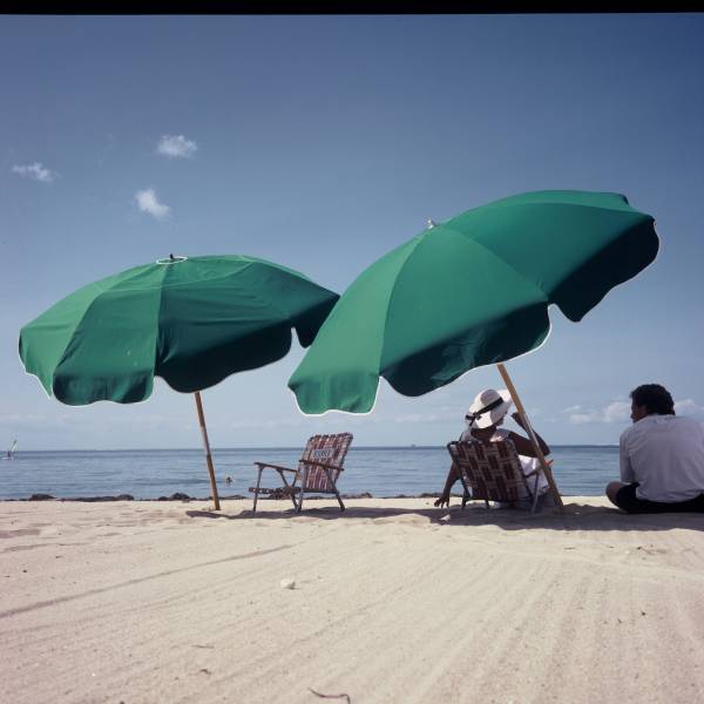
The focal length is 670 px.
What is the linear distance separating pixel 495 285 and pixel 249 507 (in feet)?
15.1

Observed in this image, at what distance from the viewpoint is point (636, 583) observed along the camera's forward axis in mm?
3047

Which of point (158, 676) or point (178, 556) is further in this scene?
point (178, 556)

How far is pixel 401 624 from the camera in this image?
2.54 metres

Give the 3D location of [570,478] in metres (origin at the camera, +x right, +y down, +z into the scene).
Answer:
(6.32, 3.64, 19.39)

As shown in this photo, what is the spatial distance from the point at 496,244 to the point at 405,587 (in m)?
2.70

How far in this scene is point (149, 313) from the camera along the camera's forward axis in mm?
6051

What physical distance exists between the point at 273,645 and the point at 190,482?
686 inches

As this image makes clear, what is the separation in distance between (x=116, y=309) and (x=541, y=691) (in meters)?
5.25

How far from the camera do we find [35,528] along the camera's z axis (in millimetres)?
5352

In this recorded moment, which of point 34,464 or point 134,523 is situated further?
point 34,464

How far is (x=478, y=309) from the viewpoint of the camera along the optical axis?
4.46 m

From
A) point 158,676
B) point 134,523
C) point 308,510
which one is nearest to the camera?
point 158,676

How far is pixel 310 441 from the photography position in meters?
7.64

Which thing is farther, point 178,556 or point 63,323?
point 63,323

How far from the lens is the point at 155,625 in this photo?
257 centimetres

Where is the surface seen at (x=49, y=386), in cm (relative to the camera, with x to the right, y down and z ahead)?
(-266, 30, 591)

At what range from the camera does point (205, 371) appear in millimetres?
5910

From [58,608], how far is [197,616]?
0.64m

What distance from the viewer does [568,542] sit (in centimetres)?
423

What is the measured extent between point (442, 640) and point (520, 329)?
7.86ft

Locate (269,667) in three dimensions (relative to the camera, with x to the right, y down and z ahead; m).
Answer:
(-0.26, 1.00, 2.14)

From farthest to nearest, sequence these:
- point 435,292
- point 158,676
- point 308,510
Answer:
point 308,510 > point 435,292 > point 158,676
